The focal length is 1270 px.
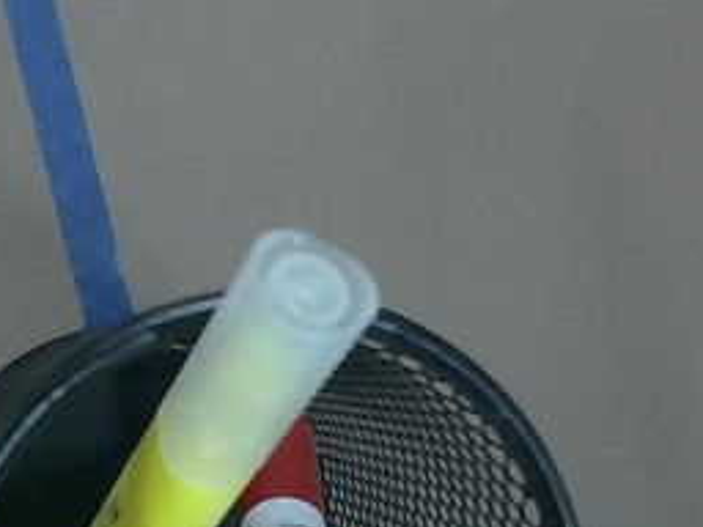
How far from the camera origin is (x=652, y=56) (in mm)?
297

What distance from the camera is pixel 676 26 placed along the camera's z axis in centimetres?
29.9

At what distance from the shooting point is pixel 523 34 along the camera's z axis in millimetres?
285

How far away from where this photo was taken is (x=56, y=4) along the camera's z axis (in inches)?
9.77

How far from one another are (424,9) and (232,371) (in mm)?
145

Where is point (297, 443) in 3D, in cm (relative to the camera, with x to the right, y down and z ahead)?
(-0.9, 2.9, 20.6)

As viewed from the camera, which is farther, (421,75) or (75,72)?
(421,75)

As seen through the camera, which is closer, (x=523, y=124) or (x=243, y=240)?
(x=243, y=240)

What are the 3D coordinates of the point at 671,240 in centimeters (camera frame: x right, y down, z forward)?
(7.1, -0.5, 29.6)

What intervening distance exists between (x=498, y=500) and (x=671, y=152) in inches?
5.32

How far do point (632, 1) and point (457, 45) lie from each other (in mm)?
45

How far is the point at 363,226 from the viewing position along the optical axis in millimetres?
269

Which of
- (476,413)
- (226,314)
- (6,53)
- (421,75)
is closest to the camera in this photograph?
(226,314)

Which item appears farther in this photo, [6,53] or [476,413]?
[6,53]

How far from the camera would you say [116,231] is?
25.0 centimetres

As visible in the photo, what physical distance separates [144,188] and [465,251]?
71 millimetres

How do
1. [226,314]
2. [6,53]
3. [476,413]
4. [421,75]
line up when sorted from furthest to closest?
[421,75] → [6,53] → [476,413] → [226,314]

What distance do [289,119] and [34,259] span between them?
0.06m

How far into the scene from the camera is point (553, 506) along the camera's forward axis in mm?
176

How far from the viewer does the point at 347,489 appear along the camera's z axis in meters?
0.23

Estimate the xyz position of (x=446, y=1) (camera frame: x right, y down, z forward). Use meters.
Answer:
(0.020, -0.056, 0.279)

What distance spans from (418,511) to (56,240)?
9.0cm

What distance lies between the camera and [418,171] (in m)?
0.27
